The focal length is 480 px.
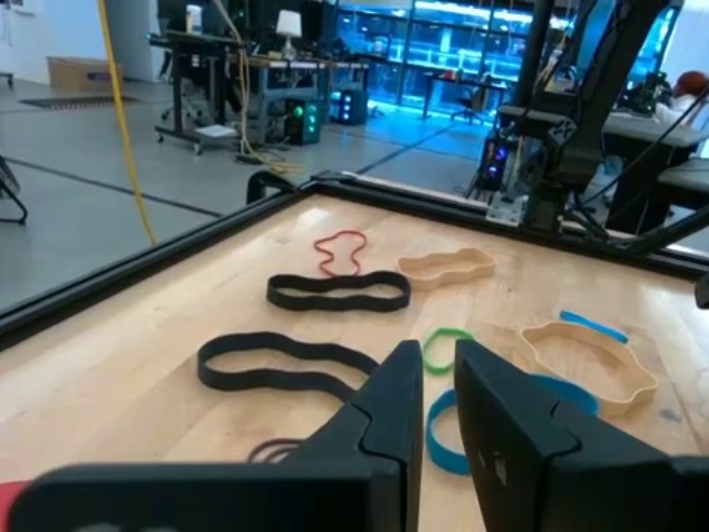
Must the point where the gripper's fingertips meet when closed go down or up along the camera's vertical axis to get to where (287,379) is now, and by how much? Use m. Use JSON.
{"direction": "down", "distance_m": 0.061}

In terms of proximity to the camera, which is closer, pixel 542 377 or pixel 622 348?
pixel 542 377

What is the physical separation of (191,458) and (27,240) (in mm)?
2583

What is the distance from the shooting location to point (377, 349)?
1.318ft

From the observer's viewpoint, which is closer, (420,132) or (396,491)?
(396,491)

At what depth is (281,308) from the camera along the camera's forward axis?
447 mm

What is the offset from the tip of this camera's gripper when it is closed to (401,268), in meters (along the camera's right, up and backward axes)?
(0.035, 0.018, -0.432)

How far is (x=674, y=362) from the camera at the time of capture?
43.1cm

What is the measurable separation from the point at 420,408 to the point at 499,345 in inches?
14.58

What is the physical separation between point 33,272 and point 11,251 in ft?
0.834

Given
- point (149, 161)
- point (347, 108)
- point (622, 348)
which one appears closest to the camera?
point (622, 348)

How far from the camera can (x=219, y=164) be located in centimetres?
411.4

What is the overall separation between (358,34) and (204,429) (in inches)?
193.35

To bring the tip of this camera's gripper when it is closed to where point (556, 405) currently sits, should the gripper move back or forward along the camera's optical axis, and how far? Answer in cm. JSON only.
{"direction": "back", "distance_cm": 3.9}

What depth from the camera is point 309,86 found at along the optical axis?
4842 mm

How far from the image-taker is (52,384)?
32.5 centimetres

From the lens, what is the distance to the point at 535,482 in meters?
0.060

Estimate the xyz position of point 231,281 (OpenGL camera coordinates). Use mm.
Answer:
(-120, -15, -480)

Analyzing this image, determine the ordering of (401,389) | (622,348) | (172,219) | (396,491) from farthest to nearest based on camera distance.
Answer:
(172,219) → (622,348) → (401,389) → (396,491)

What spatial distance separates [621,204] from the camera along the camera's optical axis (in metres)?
1.112

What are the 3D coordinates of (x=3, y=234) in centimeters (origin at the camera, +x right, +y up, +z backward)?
(-167.9, 15.2, -241.3)

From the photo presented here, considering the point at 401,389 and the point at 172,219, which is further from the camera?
the point at 172,219

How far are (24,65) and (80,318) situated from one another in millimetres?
6000

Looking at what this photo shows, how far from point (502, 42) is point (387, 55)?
1.092 meters

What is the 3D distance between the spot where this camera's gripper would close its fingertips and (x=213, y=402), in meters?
0.254

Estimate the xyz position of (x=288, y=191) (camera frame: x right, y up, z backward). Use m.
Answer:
(-0.097, 0.111, -0.727)

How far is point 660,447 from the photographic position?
0.323 m
